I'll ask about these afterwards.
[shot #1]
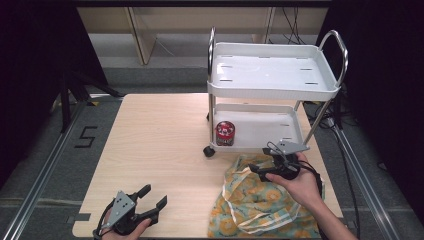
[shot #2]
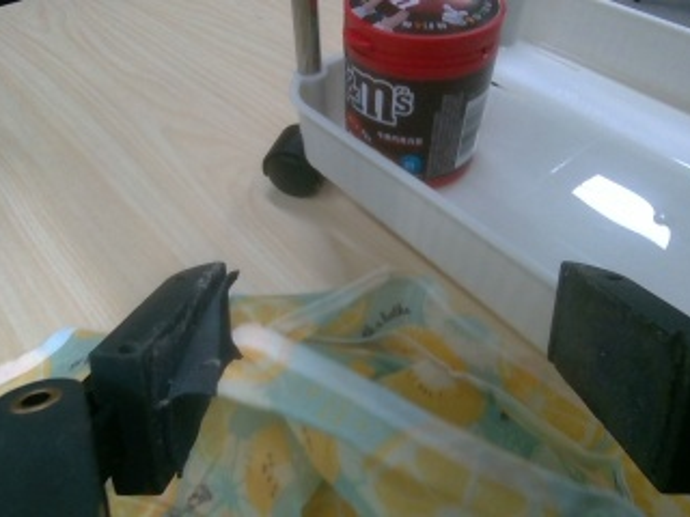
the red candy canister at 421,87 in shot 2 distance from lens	18.3 centimeters
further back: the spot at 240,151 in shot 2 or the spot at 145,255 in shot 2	The spot at 240,151 in shot 2
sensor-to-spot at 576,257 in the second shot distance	21.1 centimeters
